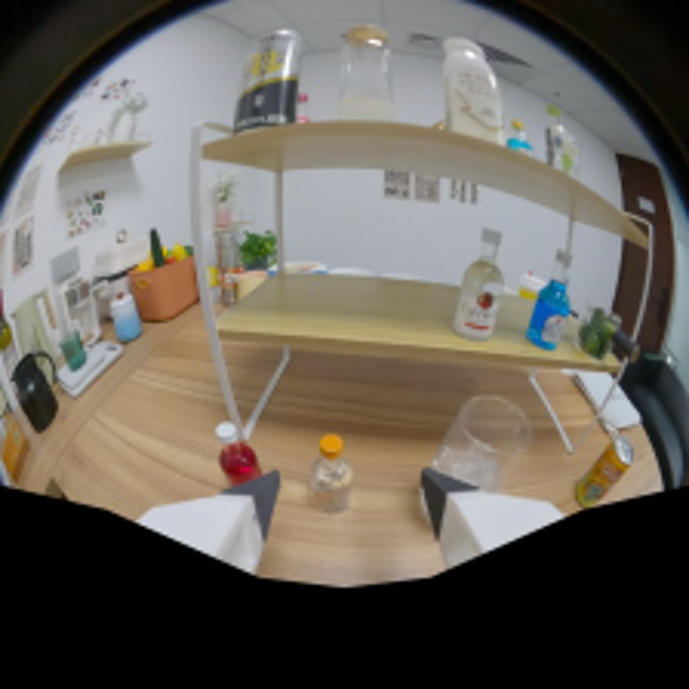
Locate a two-tier shelf with one point. (401, 315)
Is the wooden table at (186, 422) less than 20 centimeters from the camera? No.
Find the real distance, not the image one, between the orange cap at (330, 444) and point (376, 124). Answer in cm. Leave out the unit. 23.7
